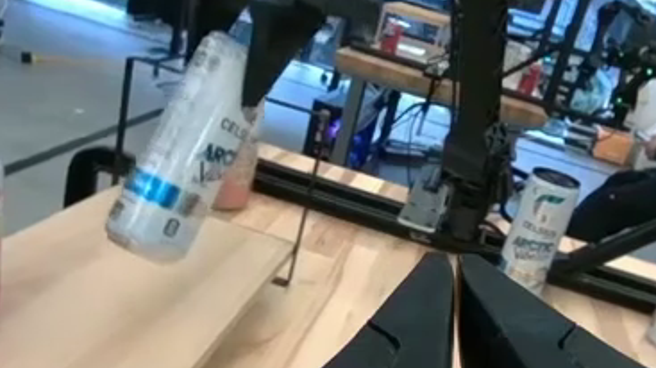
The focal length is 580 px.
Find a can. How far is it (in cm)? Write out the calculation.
Position in the image: (185, 145)
Edge pixels: (137, 253), (246, 48)
Span in pixels = √((246 - 137)² + (253 - 48)²) = 232 px
Real span ≈ 15.5 cm
Depth = focal length × real span / span in pixels = 580 × 15.5 / 232 = 38.8 cm
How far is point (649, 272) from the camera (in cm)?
83.9
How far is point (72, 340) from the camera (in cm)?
37.5
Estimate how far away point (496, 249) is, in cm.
76.8
